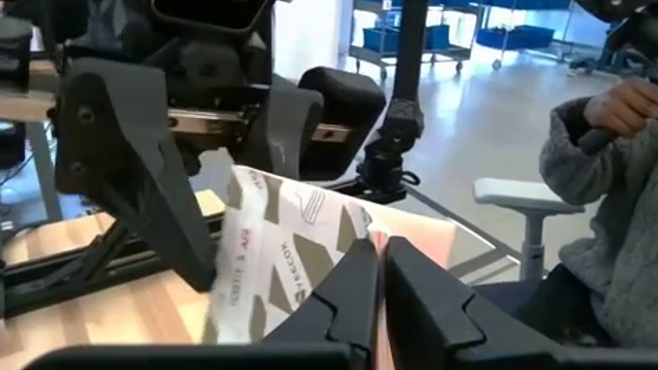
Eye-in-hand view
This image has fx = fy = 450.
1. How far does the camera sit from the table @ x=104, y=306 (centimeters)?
Approx. 51.5 centimeters
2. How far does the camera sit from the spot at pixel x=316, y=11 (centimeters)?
Approx. 435.7 centimeters
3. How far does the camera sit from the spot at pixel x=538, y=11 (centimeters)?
Approx. 511.8 centimeters
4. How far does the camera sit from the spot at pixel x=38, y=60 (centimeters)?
Approx. 16.3 centimeters
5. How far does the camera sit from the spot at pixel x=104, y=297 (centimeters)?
Approx. 52.9 centimeters
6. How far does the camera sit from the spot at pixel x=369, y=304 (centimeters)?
Approx. 7.1 centimeters
